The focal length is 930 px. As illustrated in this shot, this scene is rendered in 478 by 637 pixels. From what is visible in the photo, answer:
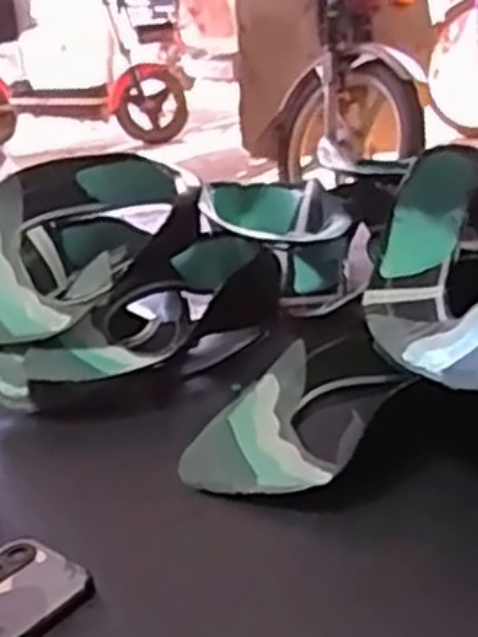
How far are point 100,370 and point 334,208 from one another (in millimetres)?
286

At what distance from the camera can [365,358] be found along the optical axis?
738mm

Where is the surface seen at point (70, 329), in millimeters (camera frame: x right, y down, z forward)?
(-142, 10, 787)

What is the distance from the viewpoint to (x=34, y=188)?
0.860 metres

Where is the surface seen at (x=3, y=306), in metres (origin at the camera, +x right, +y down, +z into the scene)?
(-0.202, -0.010, 0.807)

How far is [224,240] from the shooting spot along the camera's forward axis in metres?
0.886

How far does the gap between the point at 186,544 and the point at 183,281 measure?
32.6 centimetres

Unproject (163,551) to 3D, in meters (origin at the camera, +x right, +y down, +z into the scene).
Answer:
(-0.050, 0.153, 0.602)

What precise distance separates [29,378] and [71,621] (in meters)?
0.273

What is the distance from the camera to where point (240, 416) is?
714 mm

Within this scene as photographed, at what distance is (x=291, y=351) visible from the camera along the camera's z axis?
74.3 cm

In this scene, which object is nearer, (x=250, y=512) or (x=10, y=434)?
(x=250, y=512)

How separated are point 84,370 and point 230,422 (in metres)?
0.141

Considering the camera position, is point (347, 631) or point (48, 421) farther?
point (48, 421)

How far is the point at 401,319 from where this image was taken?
27.62 inches

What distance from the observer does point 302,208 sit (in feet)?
3.115

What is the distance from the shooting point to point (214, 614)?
0.540 m

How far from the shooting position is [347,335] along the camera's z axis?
74.4 centimetres

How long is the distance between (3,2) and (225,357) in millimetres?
1987

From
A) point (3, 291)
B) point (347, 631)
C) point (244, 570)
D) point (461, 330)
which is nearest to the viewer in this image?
point (347, 631)

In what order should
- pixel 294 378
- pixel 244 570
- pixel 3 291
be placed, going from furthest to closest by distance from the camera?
pixel 3 291 > pixel 294 378 > pixel 244 570

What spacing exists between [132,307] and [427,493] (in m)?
0.385

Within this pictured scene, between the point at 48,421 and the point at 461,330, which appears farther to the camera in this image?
the point at 48,421
